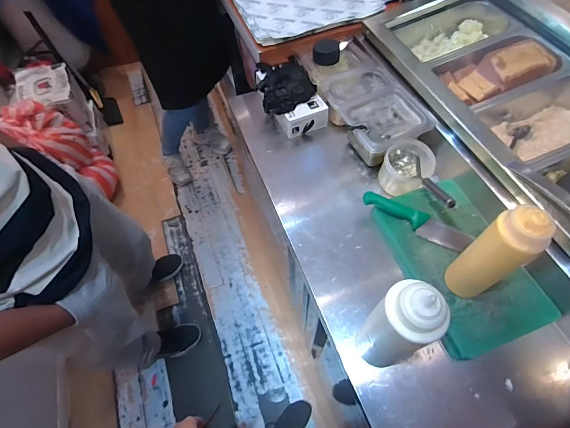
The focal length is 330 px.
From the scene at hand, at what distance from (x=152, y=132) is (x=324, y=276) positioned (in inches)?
70.53

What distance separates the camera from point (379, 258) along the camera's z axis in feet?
2.224

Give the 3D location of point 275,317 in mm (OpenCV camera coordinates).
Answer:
(-42, 447, 1414)

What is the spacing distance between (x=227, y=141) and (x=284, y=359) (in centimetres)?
122.8

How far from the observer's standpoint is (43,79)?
1.680 metres

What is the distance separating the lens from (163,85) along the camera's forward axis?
4.446 feet

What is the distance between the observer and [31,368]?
1.108 m

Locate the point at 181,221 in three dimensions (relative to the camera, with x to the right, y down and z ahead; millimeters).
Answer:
(-533, 39, 1688)

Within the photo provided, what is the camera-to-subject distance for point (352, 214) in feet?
2.422

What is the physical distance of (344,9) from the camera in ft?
3.045

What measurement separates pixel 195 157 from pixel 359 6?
1.252m

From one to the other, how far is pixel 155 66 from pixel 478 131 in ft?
3.921

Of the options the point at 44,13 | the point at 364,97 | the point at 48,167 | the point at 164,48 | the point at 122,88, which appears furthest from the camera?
the point at 122,88

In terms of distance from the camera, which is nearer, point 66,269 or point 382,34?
point 66,269

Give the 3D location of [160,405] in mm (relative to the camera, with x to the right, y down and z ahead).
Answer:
(-476, 734, 1255)

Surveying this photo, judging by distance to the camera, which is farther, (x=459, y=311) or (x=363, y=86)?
(x=363, y=86)

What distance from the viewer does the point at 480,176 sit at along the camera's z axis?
2.170ft

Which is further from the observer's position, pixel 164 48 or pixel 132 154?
pixel 132 154

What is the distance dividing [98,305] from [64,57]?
5.742 ft

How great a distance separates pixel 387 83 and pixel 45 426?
151.2cm

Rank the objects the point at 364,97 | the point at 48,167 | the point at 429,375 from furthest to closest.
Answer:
the point at 364,97, the point at 48,167, the point at 429,375

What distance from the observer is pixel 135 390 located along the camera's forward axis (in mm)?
1279

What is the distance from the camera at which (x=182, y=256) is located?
1589 mm
